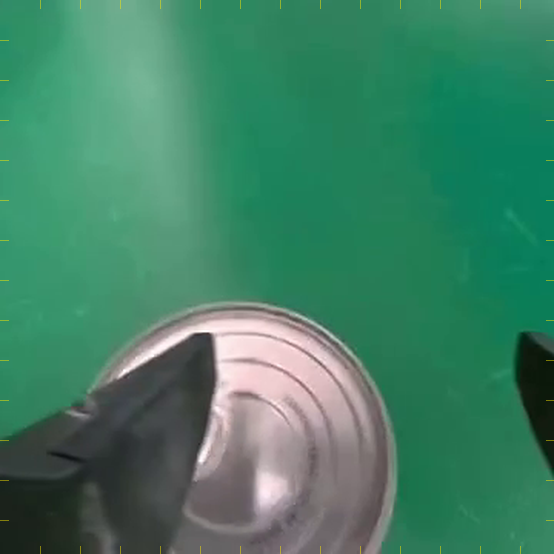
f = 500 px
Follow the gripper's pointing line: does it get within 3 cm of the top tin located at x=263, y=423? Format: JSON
{"result": false}
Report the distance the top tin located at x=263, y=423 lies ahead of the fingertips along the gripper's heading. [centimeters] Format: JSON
{"result_cm": 4.1}
